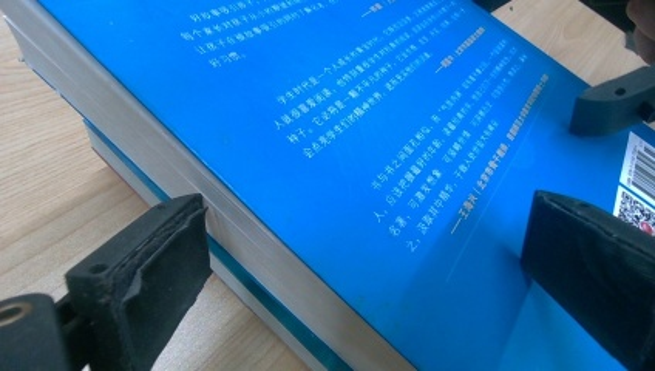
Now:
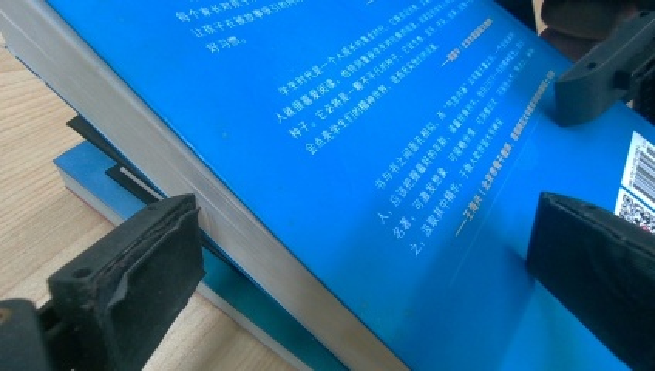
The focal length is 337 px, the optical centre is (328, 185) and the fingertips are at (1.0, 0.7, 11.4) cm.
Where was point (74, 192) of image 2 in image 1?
[111, 166]
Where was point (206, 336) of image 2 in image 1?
[223, 326]
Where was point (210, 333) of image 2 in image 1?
[228, 323]
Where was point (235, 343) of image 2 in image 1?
[249, 334]
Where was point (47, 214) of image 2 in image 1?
[82, 197]
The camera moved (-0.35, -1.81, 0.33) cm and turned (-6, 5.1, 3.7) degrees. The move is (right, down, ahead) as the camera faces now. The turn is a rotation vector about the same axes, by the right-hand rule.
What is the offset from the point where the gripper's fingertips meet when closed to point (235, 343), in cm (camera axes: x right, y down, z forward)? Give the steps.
In image 1: (249, 334)
Lens distortion: small
With the camera's turn undone = (249, 334) rotated by (6, -5.1, -3.7) degrees = (229, 302)
Parallax in y = 302 − 343 = -41 px
Pixels from centre = 302 − 185 = 117 px
Depth = (focal length × move down − pixels from centre × move ahead) / parallax = (337 × (-1.81) − 117 × 0.33) / (-41) = (-609.97 − 38.61) / (-41) = -648.58 / (-41) = 15.8 cm
Right of the camera = (x − centre x) × depth / focal length = (235 − 328) × 15.8 / 337 = -4.4 cm
Down from the camera = (y − centre y) × depth / focal length = (343 − 185) × 15.8 / 337 = 7.4 cm
From the fingertips = (right, down, depth) − fingertips = (-4.4, 7.4, 15.8) − (1.0, 0.7, 11.4) = (-5.4, 6.7, 4.4) cm
If I closed now, would that point be between the fingertips? no
